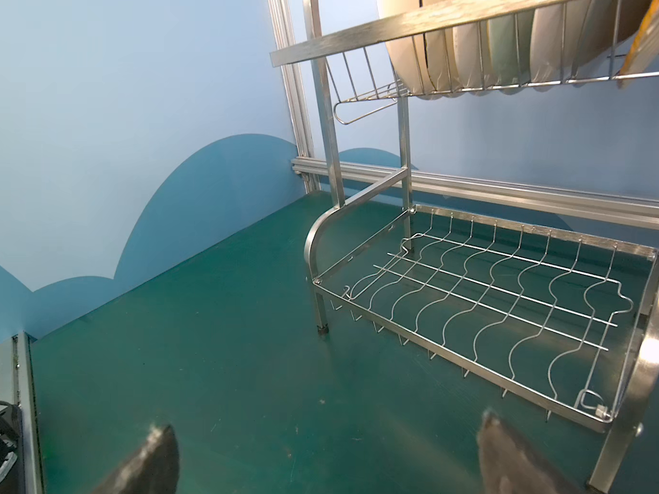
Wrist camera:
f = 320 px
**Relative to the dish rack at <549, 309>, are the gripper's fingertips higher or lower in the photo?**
In the photo, the gripper's fingertips appear lower than the dish rack at <549, 309>.

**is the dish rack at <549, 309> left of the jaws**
No.

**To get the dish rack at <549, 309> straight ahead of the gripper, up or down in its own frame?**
The gripper should go down.

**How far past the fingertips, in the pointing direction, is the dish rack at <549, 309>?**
That'd be 0.293 meters.

